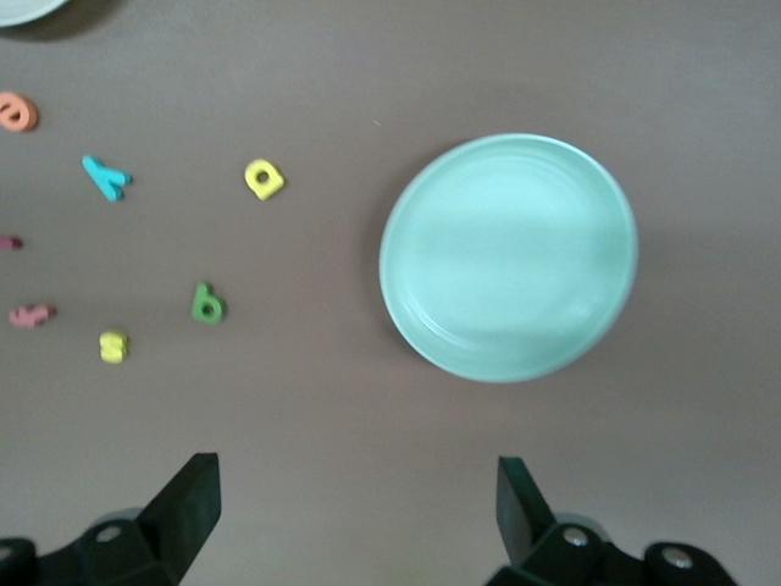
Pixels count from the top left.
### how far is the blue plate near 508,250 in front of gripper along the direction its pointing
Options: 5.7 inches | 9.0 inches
9.0 inches

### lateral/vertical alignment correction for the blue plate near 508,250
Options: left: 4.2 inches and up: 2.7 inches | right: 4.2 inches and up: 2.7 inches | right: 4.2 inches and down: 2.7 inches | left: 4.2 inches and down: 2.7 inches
right: 4.2 inches and up: 2.7 inches

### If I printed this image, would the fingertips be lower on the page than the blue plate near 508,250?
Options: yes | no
yes

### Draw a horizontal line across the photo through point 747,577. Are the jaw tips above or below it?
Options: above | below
above

